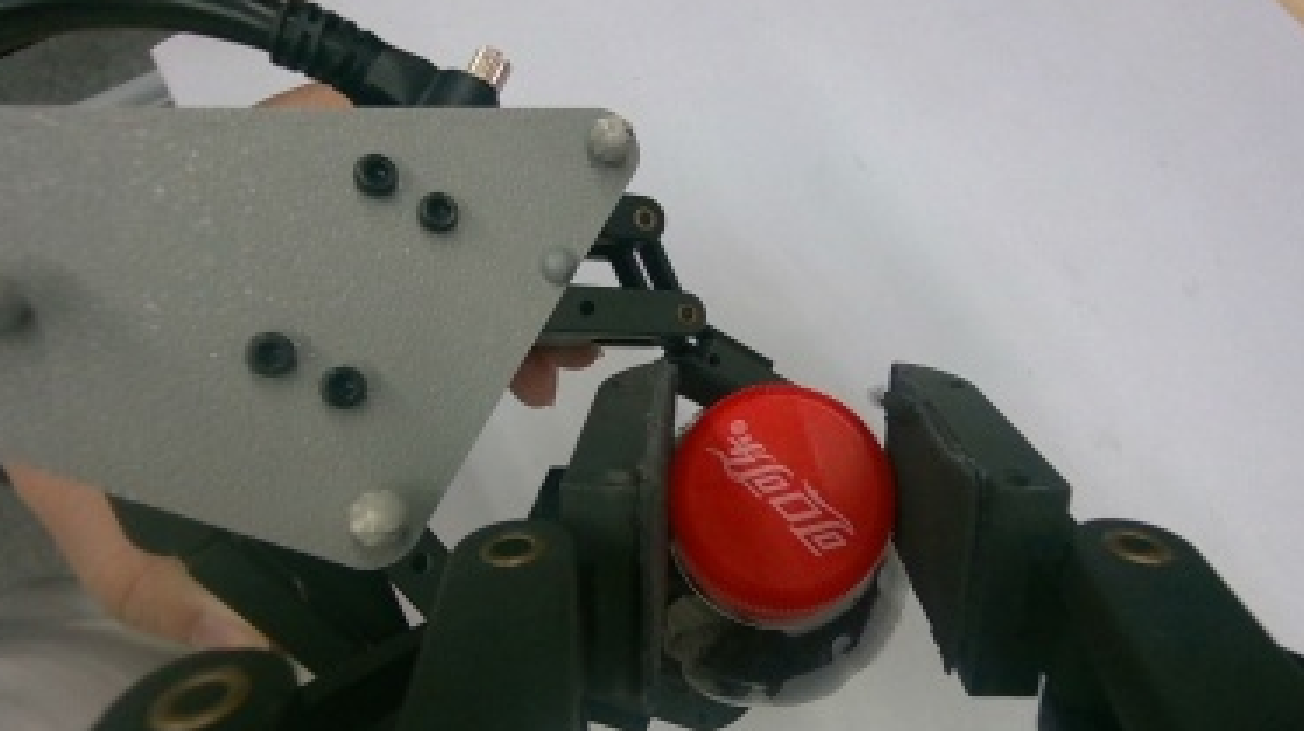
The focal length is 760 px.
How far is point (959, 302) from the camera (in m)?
0.329
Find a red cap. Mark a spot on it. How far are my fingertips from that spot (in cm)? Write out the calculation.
Where the fingertips would meet: at (775, 424), depth ≈ 11.2 cm
Red cap: at (781, 498), depth ≈ 10.8 cm
Forward = object depth - fingertip depth = 10.8 - 11.2 = -0.4 cm
Right of the fingertips ≈ 0.1 cm
Down from the fingertips ≈ 1.0 cm
Distance = √(forward² + right² + down²) = √((-0.4)² + 0.1² + 1.0²) = 1.1 cm
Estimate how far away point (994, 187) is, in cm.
34.6
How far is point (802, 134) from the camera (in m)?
0.357
